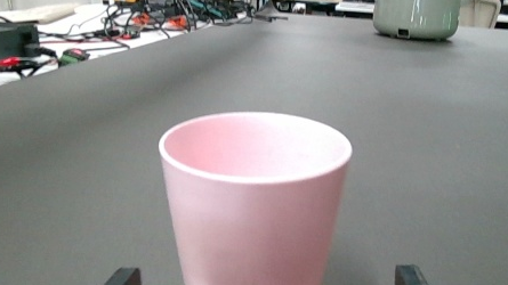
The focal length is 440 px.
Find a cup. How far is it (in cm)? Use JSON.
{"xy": [248, 262], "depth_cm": 15.8}
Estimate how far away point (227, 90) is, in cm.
57.7
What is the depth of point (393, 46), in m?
1.10
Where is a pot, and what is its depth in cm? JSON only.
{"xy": [418, 6], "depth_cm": 119.7}
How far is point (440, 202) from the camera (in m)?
0.31
